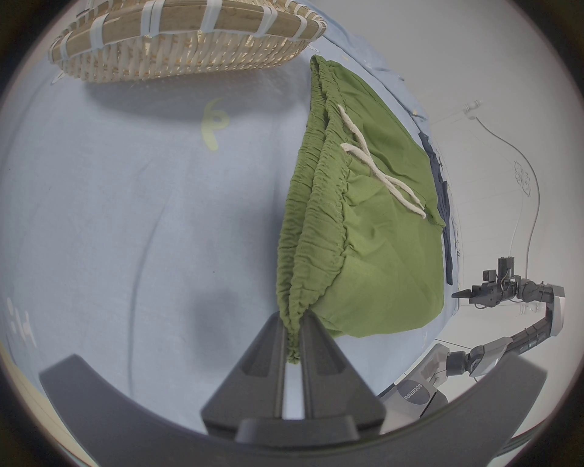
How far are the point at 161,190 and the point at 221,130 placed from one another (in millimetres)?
63

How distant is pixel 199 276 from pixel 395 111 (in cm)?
68.9

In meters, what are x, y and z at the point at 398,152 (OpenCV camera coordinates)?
(0.166, -0.127, 0.199)

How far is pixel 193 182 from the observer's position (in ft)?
0.289

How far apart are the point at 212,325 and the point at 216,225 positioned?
62 millimetres

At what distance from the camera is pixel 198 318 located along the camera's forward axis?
0.078 metres

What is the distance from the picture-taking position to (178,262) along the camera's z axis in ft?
0.256

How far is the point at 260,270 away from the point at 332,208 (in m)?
0.062

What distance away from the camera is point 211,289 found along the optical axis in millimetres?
85

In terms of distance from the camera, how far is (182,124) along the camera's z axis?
3.38 inches

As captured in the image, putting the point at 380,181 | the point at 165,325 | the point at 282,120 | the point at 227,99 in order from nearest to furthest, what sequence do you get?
the point at 165,325 → the point at 227,99 → the point at 282,120 → the point at 380,181

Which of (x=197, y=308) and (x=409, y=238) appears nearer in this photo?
(x=197, y=308)

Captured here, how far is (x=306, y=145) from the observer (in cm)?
12.1

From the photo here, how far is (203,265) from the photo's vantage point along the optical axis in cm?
8.5

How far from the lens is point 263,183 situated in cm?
11.3

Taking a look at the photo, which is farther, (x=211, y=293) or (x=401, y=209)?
(x=401, y=209)

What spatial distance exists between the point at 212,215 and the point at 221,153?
1.83 inches

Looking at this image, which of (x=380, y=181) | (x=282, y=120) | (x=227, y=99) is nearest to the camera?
(x=227, y=99)

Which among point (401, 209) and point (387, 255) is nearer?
point (387, 255)

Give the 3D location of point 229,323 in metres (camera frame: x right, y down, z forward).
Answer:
(-0.040, 0.057, 0.086)

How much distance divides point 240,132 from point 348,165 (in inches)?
3.76

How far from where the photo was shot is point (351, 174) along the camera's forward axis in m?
0.127

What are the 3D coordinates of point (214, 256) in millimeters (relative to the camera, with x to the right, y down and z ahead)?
(-47, 14, 89)
